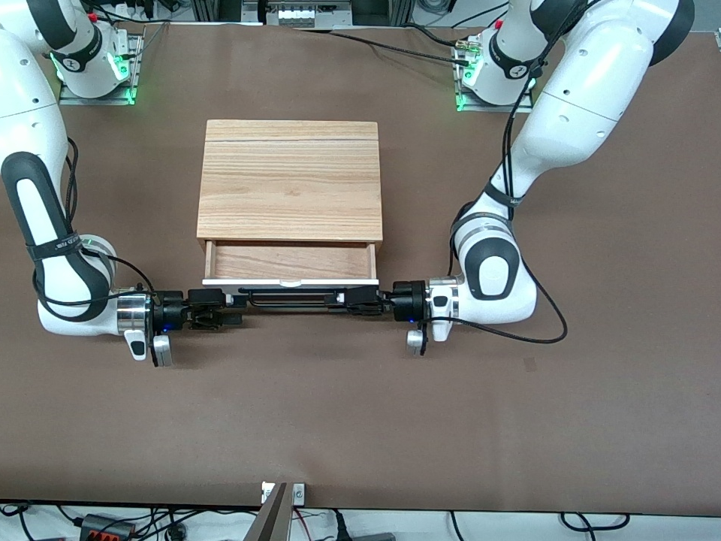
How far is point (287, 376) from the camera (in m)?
1.041
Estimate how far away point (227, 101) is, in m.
1.263
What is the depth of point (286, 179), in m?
0.950
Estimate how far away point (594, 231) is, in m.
1.149
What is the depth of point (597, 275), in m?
1.112
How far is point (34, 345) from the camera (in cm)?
106.2
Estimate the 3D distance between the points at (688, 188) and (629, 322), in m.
0.394
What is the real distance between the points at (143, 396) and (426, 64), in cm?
108.5
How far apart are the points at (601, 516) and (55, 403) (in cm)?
111.9
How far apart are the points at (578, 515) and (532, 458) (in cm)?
13.0
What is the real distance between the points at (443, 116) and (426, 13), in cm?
126.6
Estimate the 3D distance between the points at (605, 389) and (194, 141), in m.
1.088
